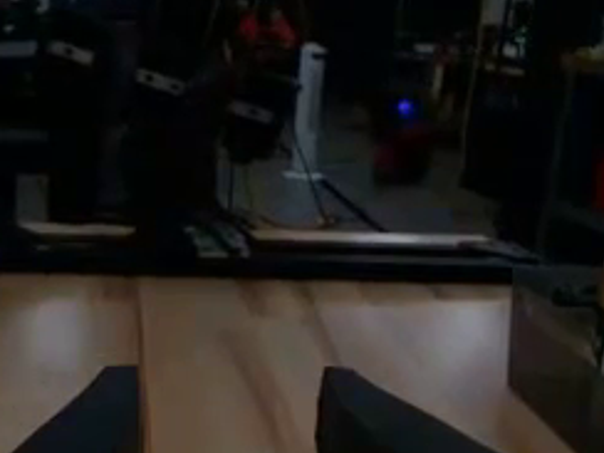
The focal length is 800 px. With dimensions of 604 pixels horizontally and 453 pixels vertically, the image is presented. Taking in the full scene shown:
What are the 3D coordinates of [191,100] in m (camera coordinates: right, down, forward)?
(-0.080, -0.091, 0.582)

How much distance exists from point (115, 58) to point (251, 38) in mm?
106

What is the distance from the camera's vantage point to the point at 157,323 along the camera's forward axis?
64.4 cm

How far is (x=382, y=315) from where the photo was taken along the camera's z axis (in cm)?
71.3

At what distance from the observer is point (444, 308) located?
2.468ft

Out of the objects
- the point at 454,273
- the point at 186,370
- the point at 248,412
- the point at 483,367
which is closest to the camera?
the point at 248,412

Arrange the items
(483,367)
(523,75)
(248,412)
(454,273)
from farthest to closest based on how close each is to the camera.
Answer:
(523,75)
(454,273)
(483,367)
(248,412)

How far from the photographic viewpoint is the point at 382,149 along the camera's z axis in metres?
4.712

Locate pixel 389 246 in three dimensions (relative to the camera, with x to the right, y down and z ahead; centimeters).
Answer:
(9.1, 2.2, 90.2)

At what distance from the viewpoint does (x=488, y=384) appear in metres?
0.600

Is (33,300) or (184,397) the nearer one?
(184,397)

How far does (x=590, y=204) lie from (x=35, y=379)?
137.01 inches

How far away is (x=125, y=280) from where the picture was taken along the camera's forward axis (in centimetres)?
73.8

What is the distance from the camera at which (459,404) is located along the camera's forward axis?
1.843ft

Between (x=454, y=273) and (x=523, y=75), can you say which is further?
(x=523, y=75)

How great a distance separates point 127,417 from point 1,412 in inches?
17.01

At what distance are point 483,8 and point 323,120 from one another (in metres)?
1.014

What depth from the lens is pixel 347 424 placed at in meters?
0.092

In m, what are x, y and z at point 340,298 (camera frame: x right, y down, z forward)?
(0.032, 0.066, 0.753)

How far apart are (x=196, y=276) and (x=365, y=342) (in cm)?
19.4

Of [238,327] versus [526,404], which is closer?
[526,404]

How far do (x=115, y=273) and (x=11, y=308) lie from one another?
130 mm

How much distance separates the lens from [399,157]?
4.720m
